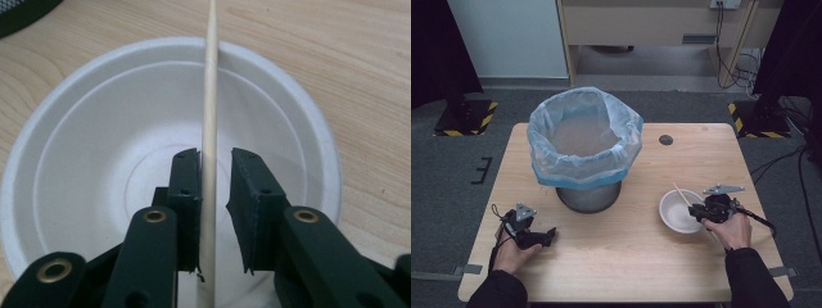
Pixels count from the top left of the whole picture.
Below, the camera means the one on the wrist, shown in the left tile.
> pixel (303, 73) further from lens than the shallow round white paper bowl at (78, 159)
Yes
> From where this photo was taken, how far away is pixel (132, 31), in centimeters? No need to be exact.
21 cm
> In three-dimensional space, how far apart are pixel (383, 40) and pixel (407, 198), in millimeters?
109 mm
